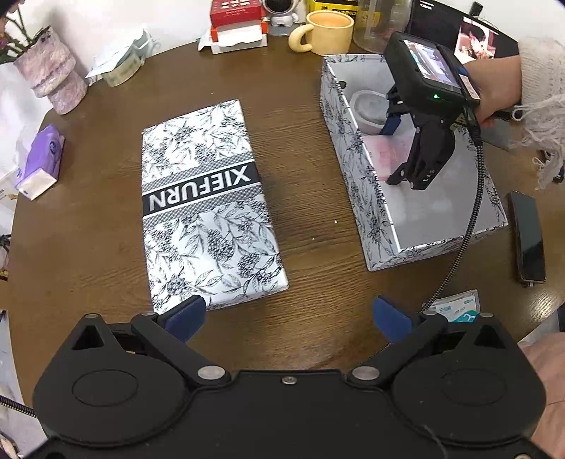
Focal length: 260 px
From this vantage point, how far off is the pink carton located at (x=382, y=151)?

Approx. 34.5 cm

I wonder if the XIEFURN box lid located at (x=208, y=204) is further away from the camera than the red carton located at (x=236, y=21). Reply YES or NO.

NO

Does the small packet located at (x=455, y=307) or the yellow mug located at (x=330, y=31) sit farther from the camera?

The yellow mug

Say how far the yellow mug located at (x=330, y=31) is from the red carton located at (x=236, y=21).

Approx. 18.0 cm

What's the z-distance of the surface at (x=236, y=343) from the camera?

Approx. 28.9 cm

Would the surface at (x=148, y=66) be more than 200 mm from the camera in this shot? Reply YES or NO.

YES

